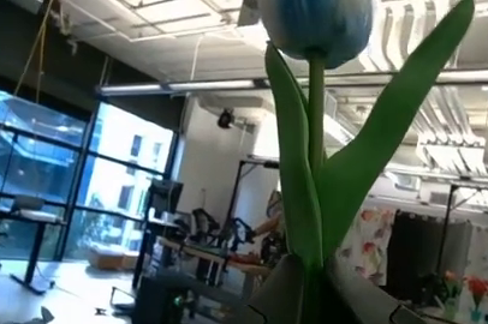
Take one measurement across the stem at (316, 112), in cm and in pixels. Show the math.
Real size ≈ 3.5 cm
Opposite edges: (316, 53), (316, 174)
Apparent size = 174 - 53 = 121 px
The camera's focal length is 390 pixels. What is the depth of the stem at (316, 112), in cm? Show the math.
Depth = focal length × real size / apparent size = 390 × 3.5 / 121 = 11.3 cm
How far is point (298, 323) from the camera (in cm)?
6.9
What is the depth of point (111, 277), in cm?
471.7
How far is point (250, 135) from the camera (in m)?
5.19
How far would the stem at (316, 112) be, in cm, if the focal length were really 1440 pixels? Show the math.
Depth = focal length × real size / apparent size = 1440 × 3.5 / 121 = 41.7 cm
